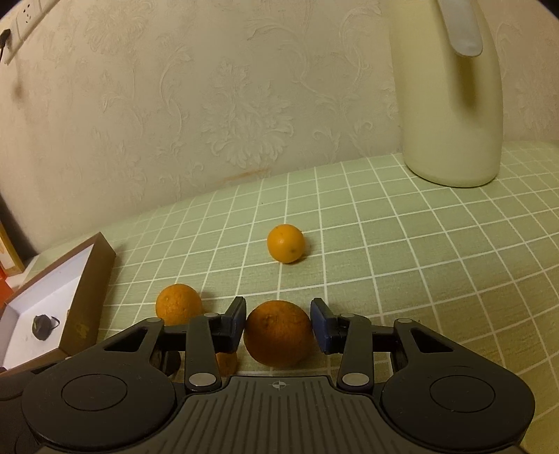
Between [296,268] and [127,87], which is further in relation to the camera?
[127,87]

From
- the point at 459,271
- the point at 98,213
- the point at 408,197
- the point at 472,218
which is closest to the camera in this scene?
the point at 459,271

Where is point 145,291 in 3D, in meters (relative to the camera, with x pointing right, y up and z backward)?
(-0.148, -0.056, -0.258)

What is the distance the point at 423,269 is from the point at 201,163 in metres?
0.348

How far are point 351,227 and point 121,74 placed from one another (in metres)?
0.401

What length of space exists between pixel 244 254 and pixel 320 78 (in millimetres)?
250

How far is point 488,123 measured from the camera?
0.175m

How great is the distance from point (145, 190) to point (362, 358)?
46.2 cm

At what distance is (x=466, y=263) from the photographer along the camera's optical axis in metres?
0.166

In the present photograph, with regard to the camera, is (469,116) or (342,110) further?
(342,110)

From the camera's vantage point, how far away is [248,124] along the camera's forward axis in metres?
0.347

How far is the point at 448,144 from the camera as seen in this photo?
0.684ft

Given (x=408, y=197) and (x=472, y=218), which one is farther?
(x=408, y=197)

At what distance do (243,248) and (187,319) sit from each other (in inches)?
3.88

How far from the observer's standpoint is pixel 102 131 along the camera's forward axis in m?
0.350

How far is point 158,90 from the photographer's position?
12.24 inches

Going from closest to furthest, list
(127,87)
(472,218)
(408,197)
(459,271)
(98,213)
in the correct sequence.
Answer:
(459,271) → (472,218) → (408,197) → (127,87) → (98,213)

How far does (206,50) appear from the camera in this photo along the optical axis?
10.84 inches

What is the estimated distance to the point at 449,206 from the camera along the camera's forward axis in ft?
0.720

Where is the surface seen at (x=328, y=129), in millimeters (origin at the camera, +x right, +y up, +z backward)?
(70, 158, -342)

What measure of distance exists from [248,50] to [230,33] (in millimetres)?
37

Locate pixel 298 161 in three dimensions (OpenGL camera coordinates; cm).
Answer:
(2.9, 11.9, -37.8)

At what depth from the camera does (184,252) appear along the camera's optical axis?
292mm
